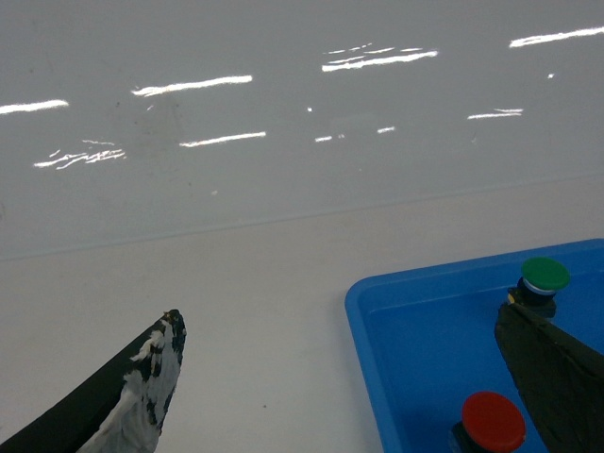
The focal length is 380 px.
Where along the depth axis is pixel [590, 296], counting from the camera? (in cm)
~39 centimeters
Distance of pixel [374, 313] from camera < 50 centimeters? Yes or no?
Yes
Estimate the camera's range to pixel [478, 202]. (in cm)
~54 centimeters
